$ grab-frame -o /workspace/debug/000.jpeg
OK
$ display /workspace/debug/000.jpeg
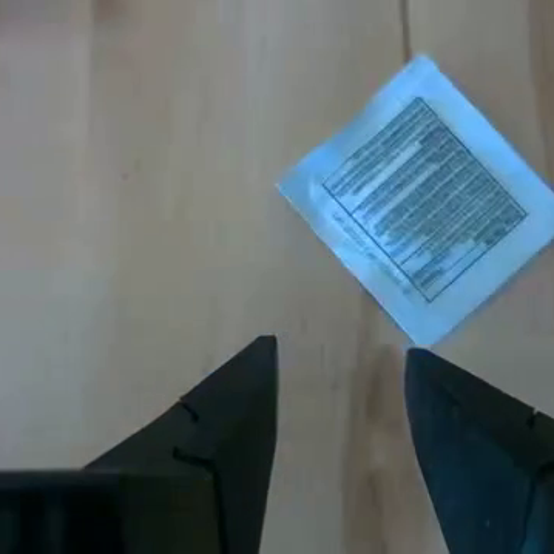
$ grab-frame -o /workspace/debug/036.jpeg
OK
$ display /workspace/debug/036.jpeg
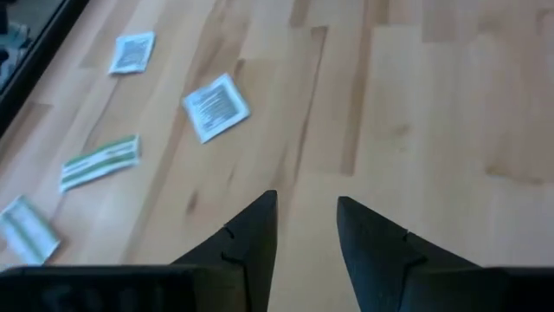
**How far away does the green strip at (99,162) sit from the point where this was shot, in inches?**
10.9 in

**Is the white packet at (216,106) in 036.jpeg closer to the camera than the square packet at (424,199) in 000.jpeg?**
no

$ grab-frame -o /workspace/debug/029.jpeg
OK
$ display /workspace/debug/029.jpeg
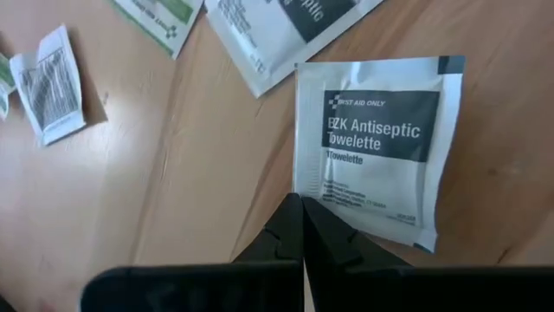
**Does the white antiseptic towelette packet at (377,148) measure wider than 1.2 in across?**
yes

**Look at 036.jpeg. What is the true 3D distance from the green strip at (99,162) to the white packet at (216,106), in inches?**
5.2 in

